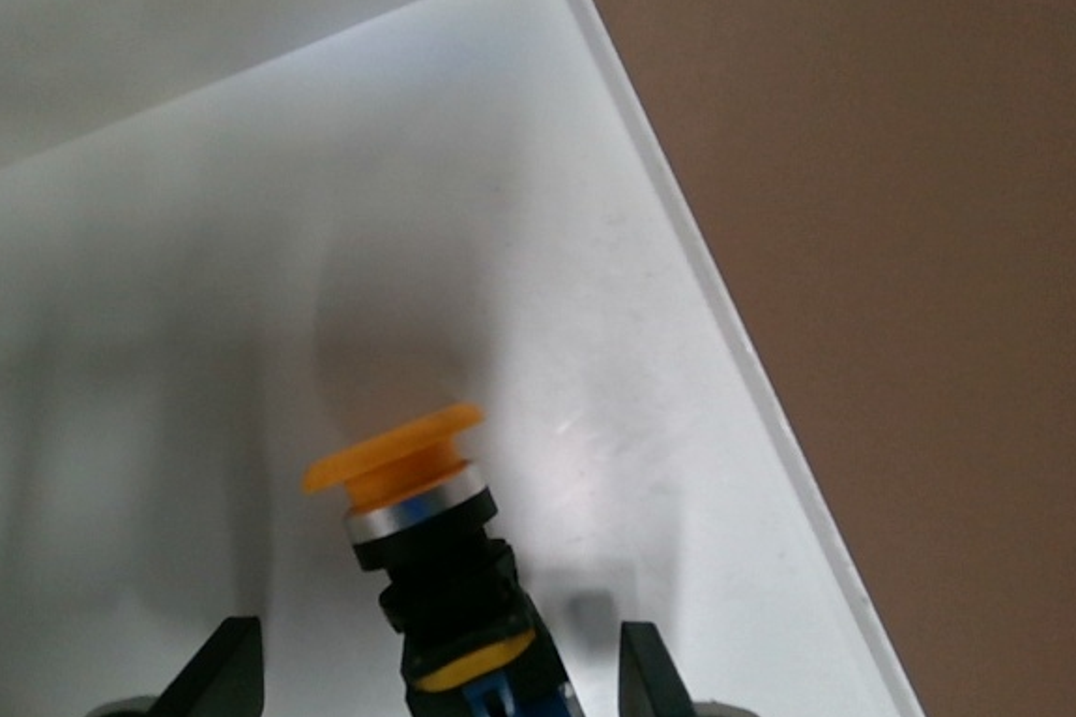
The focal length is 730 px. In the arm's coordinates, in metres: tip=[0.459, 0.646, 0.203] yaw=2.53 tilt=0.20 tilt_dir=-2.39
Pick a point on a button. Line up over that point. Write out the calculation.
Button: pixel (444, 628)
Where the gripper would land: (447, 648)
Error right in the image ≈ -0.001 m
Error up in the image ≈ 0.013 m
Image right, in the arm's axes = (cos(yaw), sin(yaw)) = (cos(2.53), sin(2.53)) = (-0.819, 0.574)
Image up, in the arm's axes = (-sin(yaw), cos(yaw)) = (-0.574, -0.819)
Move = error right × image right + error up × image up = -0.001 × (-0.819, 0.574) + 0.013 × (-0.574, -0.819) = (-0.007, -0.011) m
Goal = tip + move = (0.459, 0.646) + (-0.007, -0.011) = (0.452, 0.635) m
Length of the move = √((-0.007)² + (-0.011)²) = 0.013 m
Lined up already (within 0.02 m)? 0.013 < 0.02, so yes
